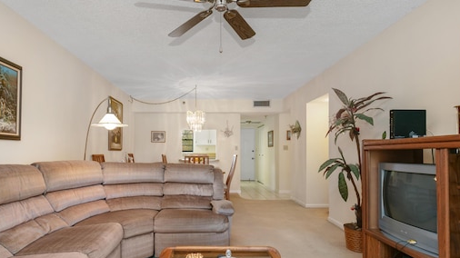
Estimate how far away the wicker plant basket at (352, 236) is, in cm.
294.3
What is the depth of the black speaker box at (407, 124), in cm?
217.2
